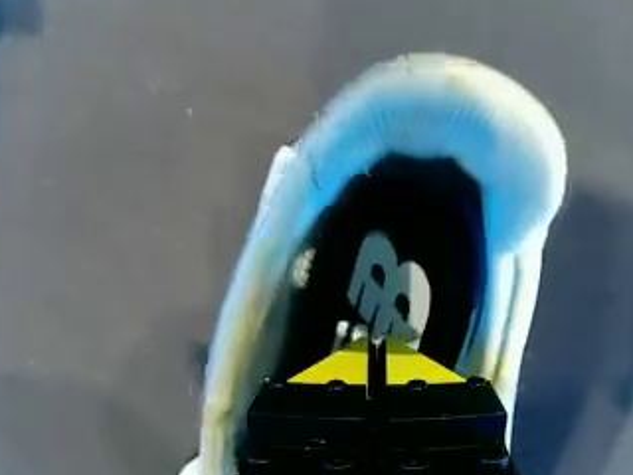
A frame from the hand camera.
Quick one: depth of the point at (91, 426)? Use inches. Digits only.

6.7

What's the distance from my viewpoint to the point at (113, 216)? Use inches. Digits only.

6.8

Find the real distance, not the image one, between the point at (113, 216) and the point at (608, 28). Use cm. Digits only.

28.9

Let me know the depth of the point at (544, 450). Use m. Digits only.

0.175

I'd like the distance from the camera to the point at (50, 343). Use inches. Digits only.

6.7

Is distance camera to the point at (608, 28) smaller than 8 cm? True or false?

false

